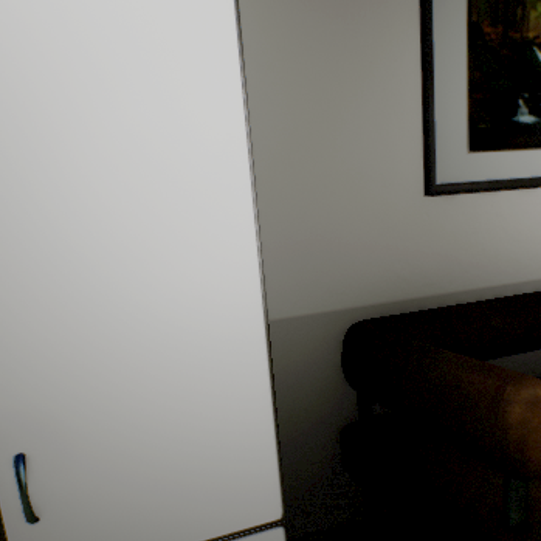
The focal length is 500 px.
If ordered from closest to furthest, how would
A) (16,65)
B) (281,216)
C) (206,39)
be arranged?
(16,65)
(206,39)
(281,216)

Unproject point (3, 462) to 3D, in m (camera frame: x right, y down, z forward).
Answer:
(-0.52, 0.38, 0.92)

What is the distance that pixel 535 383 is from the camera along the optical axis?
1.04 metres

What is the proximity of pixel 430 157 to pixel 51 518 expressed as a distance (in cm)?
172

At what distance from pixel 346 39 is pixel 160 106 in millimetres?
1087

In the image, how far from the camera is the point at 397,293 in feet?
6.48

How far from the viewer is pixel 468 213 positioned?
2.06m

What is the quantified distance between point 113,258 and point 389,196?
4.10 ft

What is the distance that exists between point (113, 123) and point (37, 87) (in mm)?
134

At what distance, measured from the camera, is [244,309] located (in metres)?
1.07

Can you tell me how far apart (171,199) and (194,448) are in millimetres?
529

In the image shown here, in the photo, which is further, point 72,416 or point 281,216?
point 281,216

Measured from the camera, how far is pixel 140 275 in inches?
39.2

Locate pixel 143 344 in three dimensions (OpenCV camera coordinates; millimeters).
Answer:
(-259, 157, 1002)

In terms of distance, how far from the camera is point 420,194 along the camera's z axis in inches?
78.2

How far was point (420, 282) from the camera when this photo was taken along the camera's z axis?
79.0 inches

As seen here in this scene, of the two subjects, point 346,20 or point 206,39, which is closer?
point 206,39

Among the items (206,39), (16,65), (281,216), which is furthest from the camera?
(281,216)

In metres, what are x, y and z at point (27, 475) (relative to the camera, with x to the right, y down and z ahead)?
(-0.48, 0.41, 0.94)

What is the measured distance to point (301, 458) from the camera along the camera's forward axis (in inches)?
73.5

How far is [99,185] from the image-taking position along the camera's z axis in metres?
0.97

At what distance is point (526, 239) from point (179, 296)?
5.71 ft

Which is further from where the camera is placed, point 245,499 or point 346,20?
point 346,20
